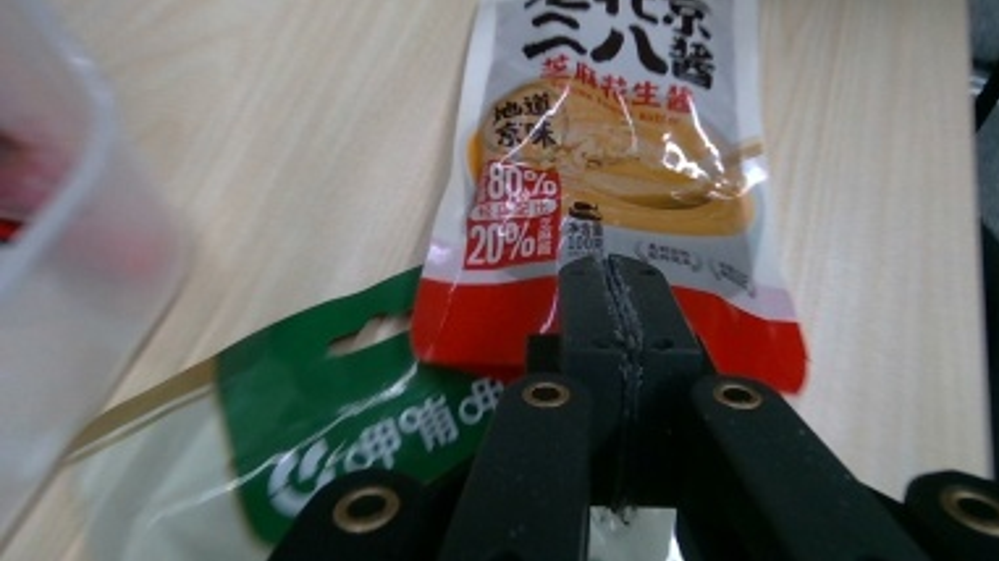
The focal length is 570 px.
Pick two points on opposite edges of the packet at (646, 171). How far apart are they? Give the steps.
Actual size ≈ 9.2 cm
Opposite edges: (452, 171), (766, 171)
Apparent size = 766 − 452 = 314 px
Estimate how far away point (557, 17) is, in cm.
16.8
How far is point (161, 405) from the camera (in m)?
0.121
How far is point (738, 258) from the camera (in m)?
0.145
